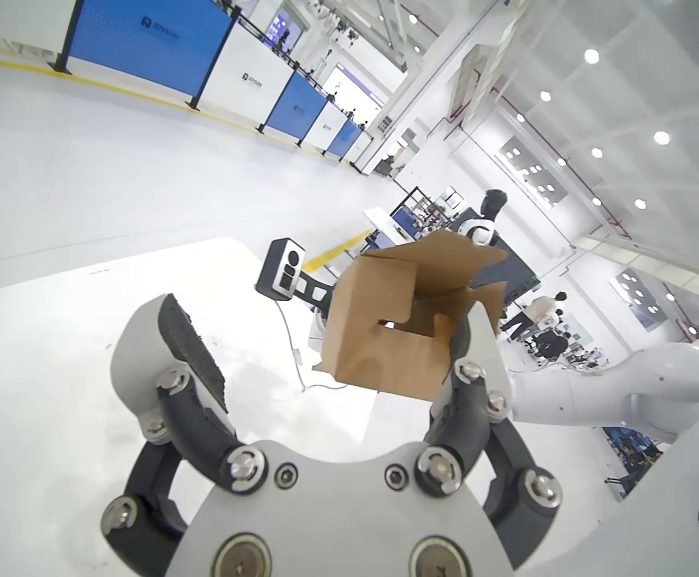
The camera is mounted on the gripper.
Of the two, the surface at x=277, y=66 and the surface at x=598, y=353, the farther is the surface at x=598, y=353.
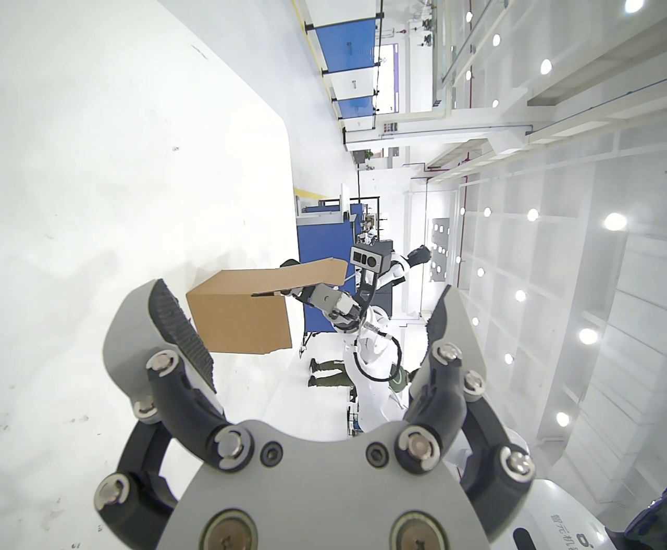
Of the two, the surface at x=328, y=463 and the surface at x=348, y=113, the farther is the surface at x=348, y=113.
